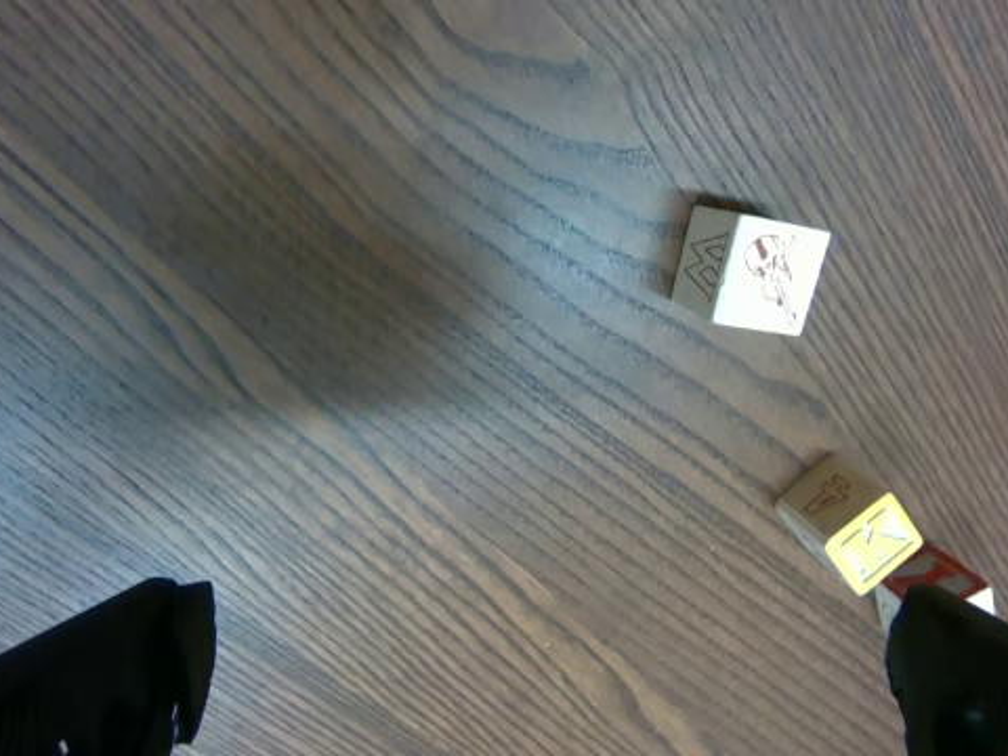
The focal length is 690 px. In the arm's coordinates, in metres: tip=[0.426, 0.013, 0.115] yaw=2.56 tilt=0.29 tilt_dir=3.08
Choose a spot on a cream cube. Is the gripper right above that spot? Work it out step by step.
Cream cube: pixel (748, 269)
Where the gripper would land: (422, 369)
Error right in the image ≈ 0.088 m
Error up in the image ≈ 0.033 m
Image right, in the arm's axes = (cos(yaw), sin(yaw)) = (cos(2.56), sin(2.56)) = (-0.836, 0.549)
Image up, in the arm's axes = (-sin(yaw), cos(yaw)) = (-0.549, -0.836)
Move = error right × image right + error up × image up = 0.088 × (-0.836, 0.549) + 0.033 × (-0.549, -0.836) = (-0.092, 0.021) m
Target = tip + move = (0.426, 0.013) + (-0.092, 0.021) = (0.334, 0.034) m
Length of the move = √((-0.092)² + 0.021²) = 0.094 m
Lined up (within 0.02 m)? 0.094 ≥ 0.02, so no
